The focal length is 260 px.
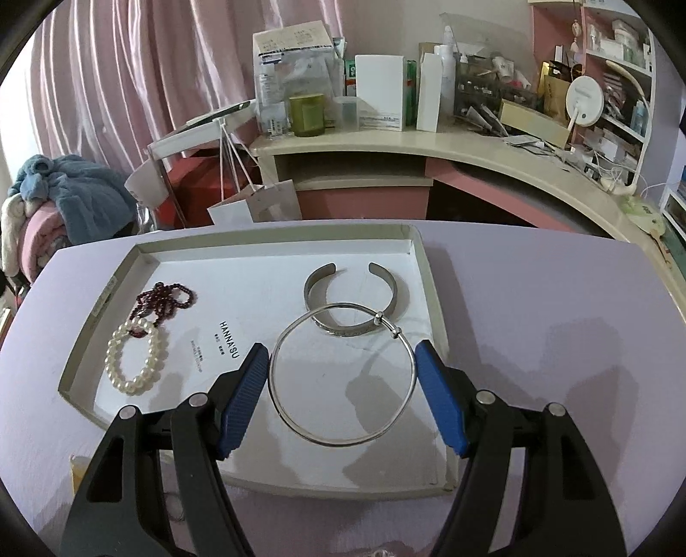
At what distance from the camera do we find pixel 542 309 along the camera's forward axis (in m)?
0.169

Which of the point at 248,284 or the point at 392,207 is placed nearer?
the point at 248,284

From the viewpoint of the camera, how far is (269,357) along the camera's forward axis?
4.45 inches

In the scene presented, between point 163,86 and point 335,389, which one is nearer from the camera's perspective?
point 335,389

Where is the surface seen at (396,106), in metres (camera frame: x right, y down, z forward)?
(0.119, -0.380, 0.487)

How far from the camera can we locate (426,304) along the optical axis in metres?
0.176

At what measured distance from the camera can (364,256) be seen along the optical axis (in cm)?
21.7

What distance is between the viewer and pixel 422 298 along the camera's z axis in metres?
0.182

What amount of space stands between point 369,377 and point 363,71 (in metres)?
0.591

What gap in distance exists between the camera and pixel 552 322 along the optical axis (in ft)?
0.523

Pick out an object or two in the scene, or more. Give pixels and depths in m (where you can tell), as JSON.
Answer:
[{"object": "dark red bead bracelet", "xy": [165, 296]}, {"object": "shallow white tray", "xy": [240, 253], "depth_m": 0.231}, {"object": "thin silver bangle", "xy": [343, 441]}, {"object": "open silver cuff", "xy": [317, 279], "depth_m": 0.203}, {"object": "purple table", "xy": [536, 343], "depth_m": 0.151}, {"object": "white paper bag", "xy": [253, 206], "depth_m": 0.494}]

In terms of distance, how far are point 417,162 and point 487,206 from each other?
0.748ft

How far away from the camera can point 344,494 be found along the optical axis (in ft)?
0.332

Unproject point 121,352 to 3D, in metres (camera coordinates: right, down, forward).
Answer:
(-0.194, 0.065, 0.165)

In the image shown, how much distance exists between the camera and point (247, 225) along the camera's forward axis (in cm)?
25.8

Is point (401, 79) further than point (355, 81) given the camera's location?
No

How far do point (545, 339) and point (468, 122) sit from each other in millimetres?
663

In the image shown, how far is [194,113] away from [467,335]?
102.4 cm
